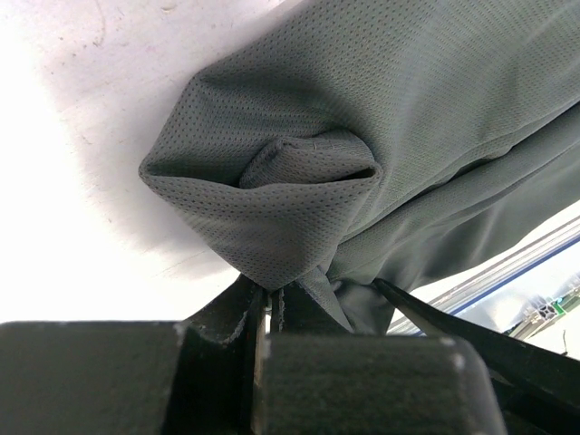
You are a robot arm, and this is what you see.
<question>How far away does point 391,62 sit from the point where this was shot?</question>
<answer>~9.9 centimetres</answer>
<question>Depth comparison between point 49,79 and point 373,298: which is farther?</question>
<answer>point 373,298</answer>
<question>What distance is there between point 391,62 and point 373,298?</question>
<answer>~16.3 centimetres</answer>
<question>I'd like the distance from the camera to point 536,145.</question>
<answer>~16.7 centimetres</answer>
<question>Pick the farther one: point 160,136 or point 518,408.</question>
<answer>point 518,408</answer>
<question>Next, the distance between point 160,136 and point 536,145.</question>
<answer>~17.0 centimetres</answer>
